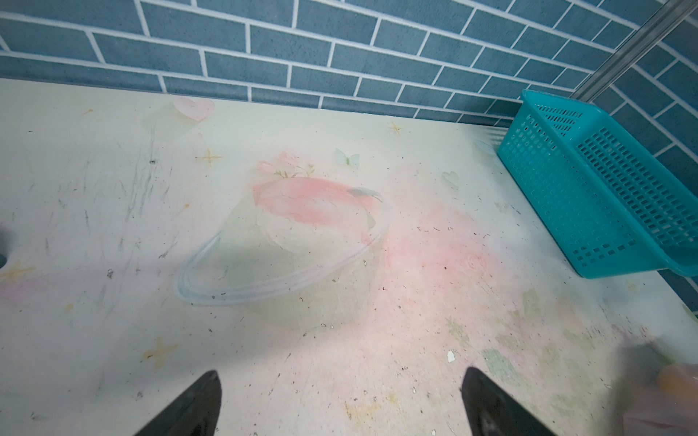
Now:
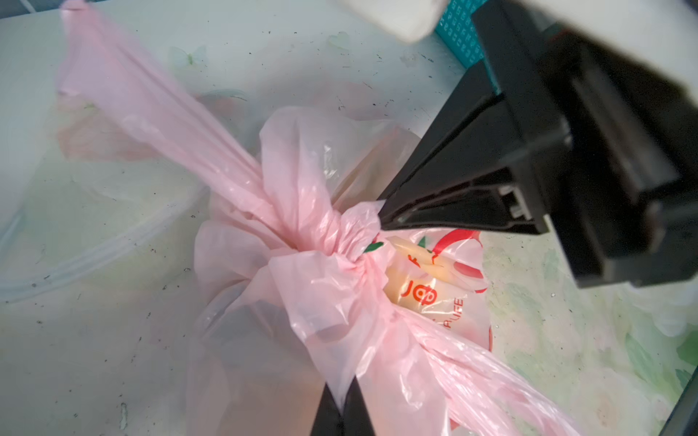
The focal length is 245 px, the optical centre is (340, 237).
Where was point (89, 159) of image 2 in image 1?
[271, 211]
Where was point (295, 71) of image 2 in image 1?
[417, 190]
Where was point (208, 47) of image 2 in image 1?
[360, 156]
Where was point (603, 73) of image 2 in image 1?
moved
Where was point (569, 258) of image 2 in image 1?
moved
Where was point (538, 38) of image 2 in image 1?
moved
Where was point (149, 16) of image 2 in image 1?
[325, 126]
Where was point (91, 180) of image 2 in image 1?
[269, 227]
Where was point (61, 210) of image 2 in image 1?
[244, 243]
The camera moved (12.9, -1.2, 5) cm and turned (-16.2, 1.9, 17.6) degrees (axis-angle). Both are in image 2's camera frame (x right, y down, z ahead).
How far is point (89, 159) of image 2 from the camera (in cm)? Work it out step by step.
In image 1: (271, 211)
Lens distortion: small
With the camera's turn undone = (271, 211) rotated by (16.2, -1.9, -17.6) degrees = (242, 163)
Disparity in x = 242 - 89 = 153 px
Pixels from centre = 242 - 340 = -98 px
Depth = (focal length × move right - pixels from centre × move ahead) / disparity = (245 × 12.9 - (-98) × 5) / 153 = (3160.5 - (-490)) / 153 = 3650.5 / 153 = 23.9 cm
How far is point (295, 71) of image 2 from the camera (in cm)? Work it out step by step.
In image 1: (417, 190)
Lens distortion: small, but non-square pixels can throw off triangulation
Estimated depth ≈ 31.7 cm
